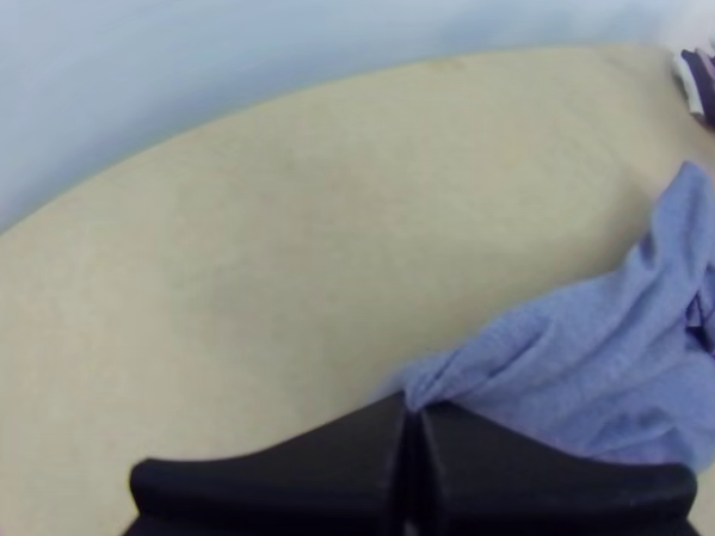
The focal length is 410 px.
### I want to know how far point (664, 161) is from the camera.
The camera depth at point (664, 161) is 37.7 centimetres.

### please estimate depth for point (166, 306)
Relative to the camera, point (166, 306) sits at a depth of 25.1 centimetres.

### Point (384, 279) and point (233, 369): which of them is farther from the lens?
As for point (384, 279) and point (233, 369), the farther away is point (384, 279).

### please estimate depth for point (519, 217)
The distance between the lens and point (519, 217) is 30.7 centimetres.

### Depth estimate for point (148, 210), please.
The camera is separated from point (148, 210) by 28.4 centimetres.

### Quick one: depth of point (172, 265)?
Relative to the camera, point (172, 265) sits at a depth of 26.5 centimetres.

